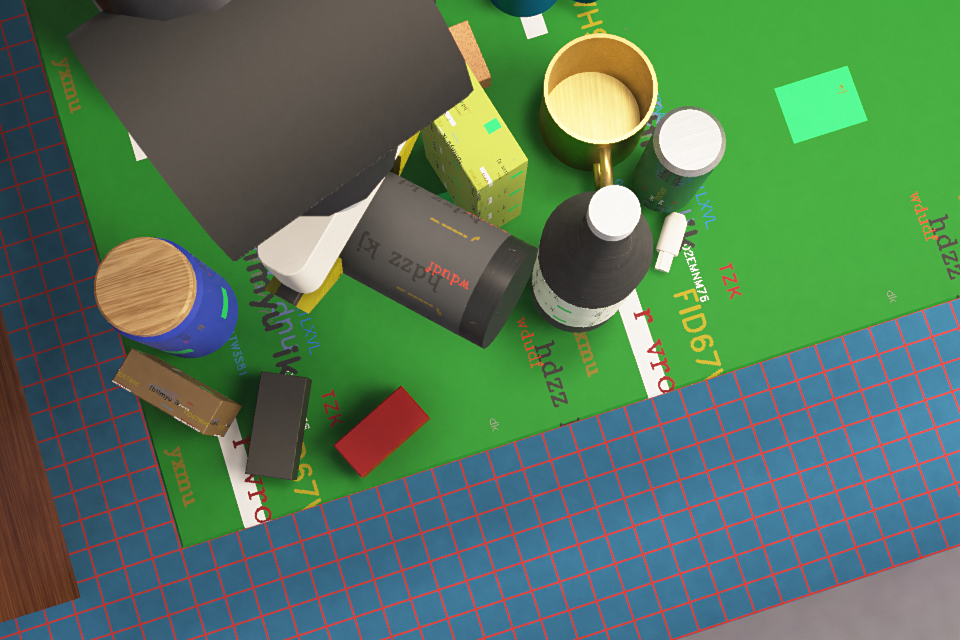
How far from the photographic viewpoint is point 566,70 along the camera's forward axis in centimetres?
101.4

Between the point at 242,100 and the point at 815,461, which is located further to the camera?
the point at 815,461

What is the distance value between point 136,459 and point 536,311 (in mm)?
897

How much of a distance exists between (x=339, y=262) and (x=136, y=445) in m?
1.17

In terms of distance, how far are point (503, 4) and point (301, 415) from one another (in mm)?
377

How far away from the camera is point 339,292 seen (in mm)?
1021

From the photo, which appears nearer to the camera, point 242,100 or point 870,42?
point 242,100

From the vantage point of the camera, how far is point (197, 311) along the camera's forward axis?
885mm

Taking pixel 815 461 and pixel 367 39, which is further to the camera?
pixel 815 461

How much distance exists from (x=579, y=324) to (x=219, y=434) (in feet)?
0.98

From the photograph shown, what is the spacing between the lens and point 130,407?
68.04 inches

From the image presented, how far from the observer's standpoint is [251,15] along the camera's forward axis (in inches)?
17.11

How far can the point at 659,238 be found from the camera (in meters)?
1.02

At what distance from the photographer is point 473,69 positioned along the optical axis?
1.02 meters

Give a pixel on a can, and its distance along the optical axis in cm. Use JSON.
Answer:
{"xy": [678, 158], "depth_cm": 89.6}

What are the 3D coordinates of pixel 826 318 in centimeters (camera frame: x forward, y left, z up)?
(101.7, -28.4, 0.1)

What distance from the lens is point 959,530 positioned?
5.590 feet

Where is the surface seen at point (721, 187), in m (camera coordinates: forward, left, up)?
(1.030, -0.200, 0.110)
